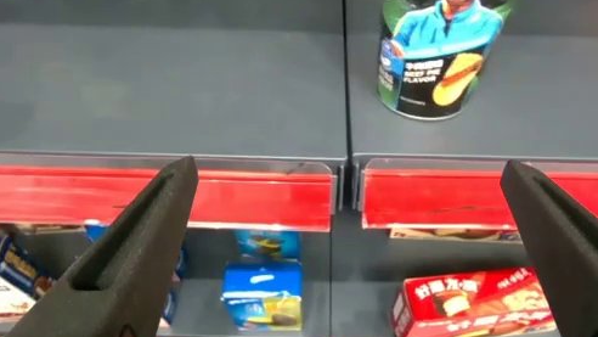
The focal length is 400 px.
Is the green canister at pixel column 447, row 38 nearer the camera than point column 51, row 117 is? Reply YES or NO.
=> YES
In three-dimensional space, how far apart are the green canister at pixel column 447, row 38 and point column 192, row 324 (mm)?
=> Close to 505 millimetres.
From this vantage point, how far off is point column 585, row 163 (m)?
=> Estimated at 0.242 metres.
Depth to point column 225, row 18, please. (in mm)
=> I'd say 344 millimetres.
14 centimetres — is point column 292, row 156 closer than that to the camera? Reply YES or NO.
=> NO
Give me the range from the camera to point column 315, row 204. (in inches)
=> 10.0 inches.
